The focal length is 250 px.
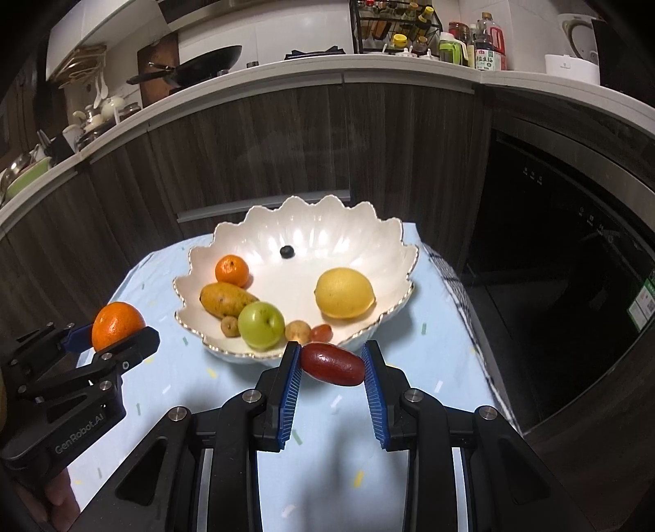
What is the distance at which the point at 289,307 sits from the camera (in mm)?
301

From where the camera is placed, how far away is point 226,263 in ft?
1.01

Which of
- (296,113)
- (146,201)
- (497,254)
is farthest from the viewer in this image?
(146,201)

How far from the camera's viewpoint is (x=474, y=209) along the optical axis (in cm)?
67.0

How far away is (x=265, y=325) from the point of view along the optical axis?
23.3 cm

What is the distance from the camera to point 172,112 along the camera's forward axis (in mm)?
481

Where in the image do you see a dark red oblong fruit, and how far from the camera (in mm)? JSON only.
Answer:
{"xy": [334, 364], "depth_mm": 103}

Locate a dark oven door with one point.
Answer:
(573,266)

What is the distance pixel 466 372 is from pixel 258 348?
208 millimetres

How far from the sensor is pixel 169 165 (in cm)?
59.3

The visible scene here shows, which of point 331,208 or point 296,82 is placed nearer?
point 331,208

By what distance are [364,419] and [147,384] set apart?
25.0 cm

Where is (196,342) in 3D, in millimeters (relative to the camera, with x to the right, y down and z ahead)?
(-167, 74, 274)

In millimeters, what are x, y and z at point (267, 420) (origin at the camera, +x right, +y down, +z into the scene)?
(-19, 42, 66)

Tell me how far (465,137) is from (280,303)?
25.79 inches

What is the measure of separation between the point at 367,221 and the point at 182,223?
27.14 inches

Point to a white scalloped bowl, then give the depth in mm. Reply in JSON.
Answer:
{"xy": [229, 242], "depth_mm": 350}

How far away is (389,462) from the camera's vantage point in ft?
0.54

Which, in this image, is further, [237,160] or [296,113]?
[237,160]

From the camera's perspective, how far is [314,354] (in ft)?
0.35
